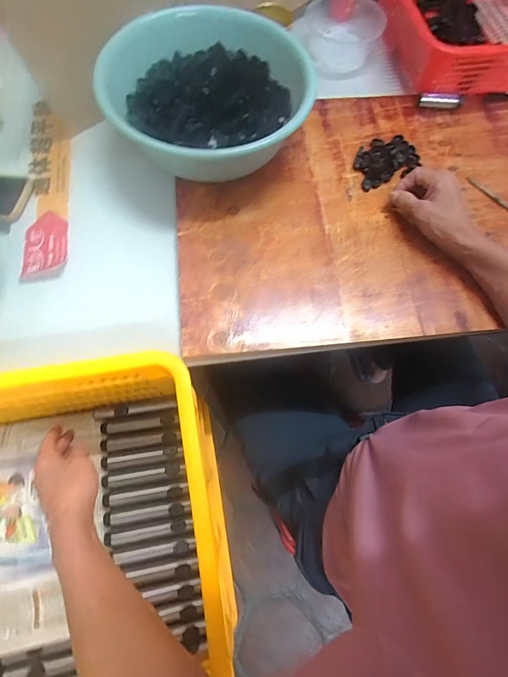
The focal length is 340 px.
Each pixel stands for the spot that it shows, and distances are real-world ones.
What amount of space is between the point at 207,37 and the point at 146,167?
0.794 ft

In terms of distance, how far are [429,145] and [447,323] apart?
0.328 metres

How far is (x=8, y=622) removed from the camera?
0.480m

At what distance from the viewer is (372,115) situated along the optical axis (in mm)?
597

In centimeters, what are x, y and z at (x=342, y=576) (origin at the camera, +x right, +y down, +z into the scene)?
(10.3, 27.8, 40.0)

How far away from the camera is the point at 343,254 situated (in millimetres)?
504

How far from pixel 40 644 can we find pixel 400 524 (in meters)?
0.535

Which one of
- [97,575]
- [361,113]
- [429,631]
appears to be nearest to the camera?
[429,631]

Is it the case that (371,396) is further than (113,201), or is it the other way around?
(371,396)

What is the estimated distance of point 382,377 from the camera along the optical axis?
1059mm

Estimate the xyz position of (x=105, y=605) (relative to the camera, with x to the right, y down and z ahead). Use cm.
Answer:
(-13.1, 23.5, 30.1)

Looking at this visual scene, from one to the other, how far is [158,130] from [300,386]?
2.632 ft

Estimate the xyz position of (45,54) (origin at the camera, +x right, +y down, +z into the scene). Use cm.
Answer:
(-28.5, -38.8, 46.8)

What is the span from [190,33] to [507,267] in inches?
22.91

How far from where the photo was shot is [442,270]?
502mm

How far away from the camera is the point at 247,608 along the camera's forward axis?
91.4 centimetres

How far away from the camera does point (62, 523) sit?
1.189ft

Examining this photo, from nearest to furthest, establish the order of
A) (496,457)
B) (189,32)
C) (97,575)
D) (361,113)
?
(496,457), (97,575), (189,32), (361,113)

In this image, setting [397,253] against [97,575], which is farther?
[397,253]

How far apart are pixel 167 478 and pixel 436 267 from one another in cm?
51.6

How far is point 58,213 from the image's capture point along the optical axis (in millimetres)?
526

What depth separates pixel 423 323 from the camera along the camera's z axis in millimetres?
473

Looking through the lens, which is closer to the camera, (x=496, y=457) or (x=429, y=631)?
(x=429, y=631)
